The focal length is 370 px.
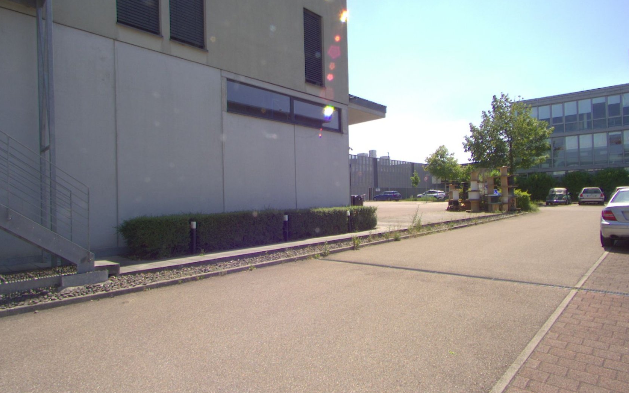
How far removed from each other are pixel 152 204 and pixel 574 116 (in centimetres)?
5243

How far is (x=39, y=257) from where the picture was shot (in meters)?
7.22

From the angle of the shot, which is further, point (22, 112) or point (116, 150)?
point (116, 150)

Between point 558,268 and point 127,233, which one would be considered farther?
point 127,233

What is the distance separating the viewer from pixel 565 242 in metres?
10.8

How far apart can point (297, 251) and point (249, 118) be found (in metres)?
4.35

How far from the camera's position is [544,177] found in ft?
127

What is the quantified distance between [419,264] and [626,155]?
4215 cm

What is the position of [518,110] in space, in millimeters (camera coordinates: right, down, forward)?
(20041, -8156, 36813)

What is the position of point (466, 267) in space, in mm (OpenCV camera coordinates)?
(3031, 1358, 7446)

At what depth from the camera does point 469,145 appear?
36.6m

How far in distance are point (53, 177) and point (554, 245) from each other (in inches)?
468

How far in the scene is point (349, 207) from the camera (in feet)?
44.6

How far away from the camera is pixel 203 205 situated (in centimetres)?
1001

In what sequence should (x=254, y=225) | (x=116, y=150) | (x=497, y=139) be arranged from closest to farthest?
1. (x=116, y=150)
2. (x=254, y=225)
3. (x=497, y=139)

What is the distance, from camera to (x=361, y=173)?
77066mm

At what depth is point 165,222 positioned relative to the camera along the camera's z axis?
26.0ft

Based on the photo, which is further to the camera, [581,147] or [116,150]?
[581,147]

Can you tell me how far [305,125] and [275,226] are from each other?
171 inches

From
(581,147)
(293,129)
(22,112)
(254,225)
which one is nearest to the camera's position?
(22,112)

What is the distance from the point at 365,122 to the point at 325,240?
29.5 ft

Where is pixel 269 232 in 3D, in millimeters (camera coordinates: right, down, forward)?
(-1276, 957, 10258)

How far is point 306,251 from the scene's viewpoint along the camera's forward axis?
30.9ft
